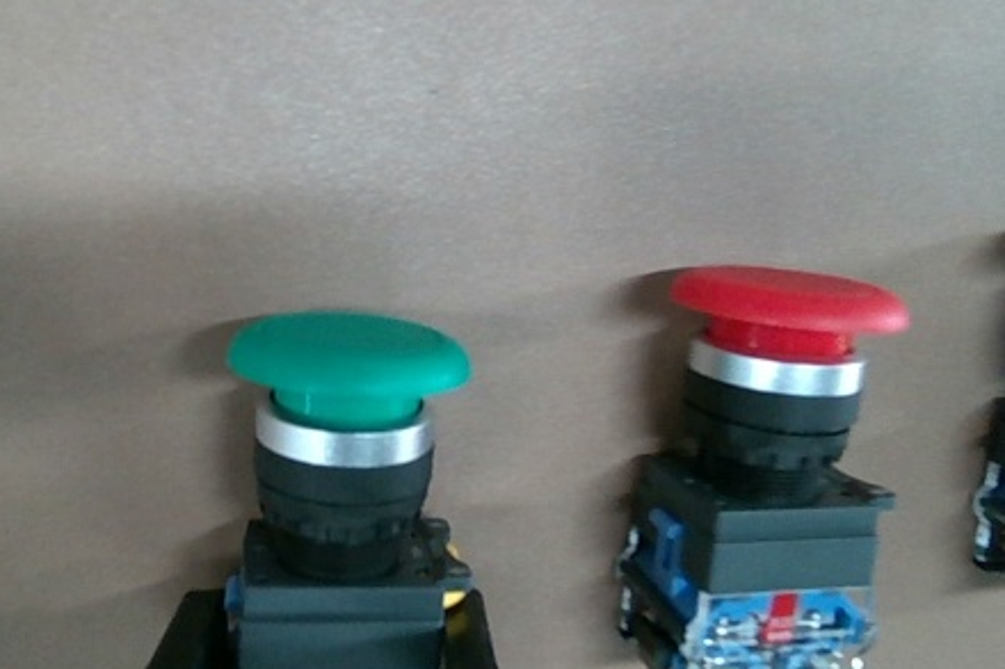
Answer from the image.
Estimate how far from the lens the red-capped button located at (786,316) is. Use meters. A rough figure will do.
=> 0.14 meters.
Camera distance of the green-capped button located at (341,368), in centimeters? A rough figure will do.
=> 13 centimeters.
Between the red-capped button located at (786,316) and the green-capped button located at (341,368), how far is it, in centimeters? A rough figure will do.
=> 7 centimeters.
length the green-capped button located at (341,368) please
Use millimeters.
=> 36 millimeters.
